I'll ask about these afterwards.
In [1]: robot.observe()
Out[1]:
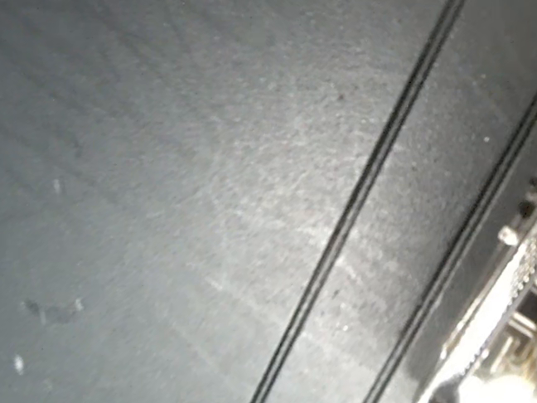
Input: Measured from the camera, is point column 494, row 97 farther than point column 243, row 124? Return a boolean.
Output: false
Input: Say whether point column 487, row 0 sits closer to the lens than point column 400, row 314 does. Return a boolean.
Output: true
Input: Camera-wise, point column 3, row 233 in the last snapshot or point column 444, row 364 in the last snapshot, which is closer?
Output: point column 444, row 364 in the last snapshot
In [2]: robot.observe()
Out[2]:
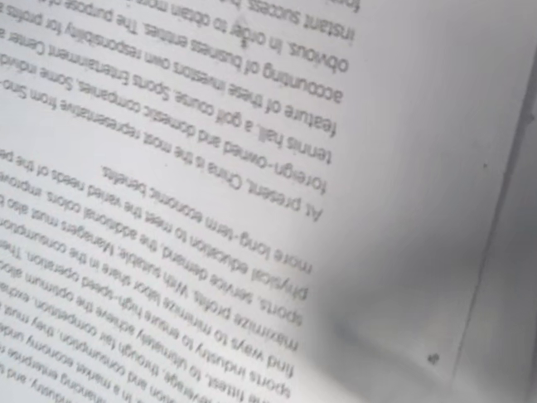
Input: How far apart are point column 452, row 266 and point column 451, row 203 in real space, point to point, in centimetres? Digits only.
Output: 1.2
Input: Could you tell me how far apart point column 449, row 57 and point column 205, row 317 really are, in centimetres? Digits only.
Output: 8.1
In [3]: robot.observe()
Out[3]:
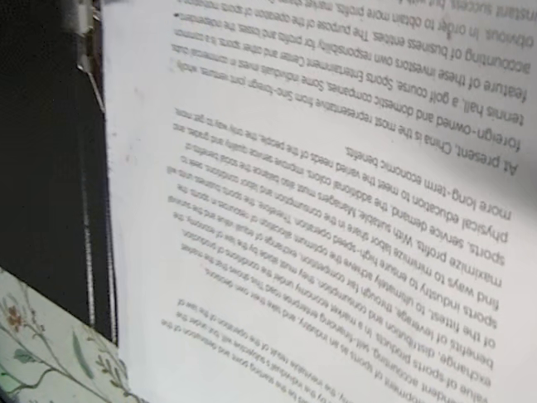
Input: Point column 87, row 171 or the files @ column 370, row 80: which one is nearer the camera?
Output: files @ column 370, row 80
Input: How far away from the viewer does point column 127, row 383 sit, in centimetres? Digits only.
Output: 31.3
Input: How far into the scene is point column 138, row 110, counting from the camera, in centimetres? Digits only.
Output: 25.0
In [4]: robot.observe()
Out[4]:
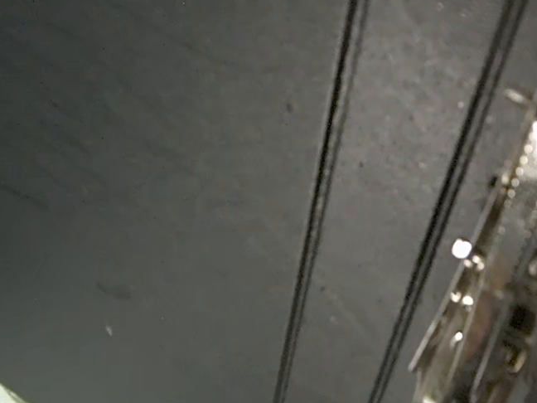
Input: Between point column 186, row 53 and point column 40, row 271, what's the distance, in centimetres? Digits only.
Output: 8.8
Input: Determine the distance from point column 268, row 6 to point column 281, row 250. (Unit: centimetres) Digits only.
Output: 4.2
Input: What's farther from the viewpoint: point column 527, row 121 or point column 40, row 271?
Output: point column 40, row 271
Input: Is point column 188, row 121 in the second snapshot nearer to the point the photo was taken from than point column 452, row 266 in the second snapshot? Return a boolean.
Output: false
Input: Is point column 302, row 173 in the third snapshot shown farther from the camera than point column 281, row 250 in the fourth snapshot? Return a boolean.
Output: true
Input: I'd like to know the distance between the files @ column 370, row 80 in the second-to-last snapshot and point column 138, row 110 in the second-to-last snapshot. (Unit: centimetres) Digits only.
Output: 12.0
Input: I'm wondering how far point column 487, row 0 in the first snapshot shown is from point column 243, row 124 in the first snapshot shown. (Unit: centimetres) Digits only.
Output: 4.9
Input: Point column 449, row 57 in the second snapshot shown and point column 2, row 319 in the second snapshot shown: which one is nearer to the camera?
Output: point column 449, row 57 in the second snapshot shown
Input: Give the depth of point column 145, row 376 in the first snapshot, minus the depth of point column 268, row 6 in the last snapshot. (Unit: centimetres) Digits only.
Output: 5.7
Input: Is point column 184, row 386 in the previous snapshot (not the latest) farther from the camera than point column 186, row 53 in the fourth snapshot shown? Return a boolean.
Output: true
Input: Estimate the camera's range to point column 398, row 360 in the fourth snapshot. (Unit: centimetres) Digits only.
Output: 10.0
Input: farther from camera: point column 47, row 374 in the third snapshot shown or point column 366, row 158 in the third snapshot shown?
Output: point column 47, row 374 in the third snapshot shown
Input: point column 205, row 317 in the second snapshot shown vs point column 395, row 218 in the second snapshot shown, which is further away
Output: point column 205, row 317 in the second snapshot shown
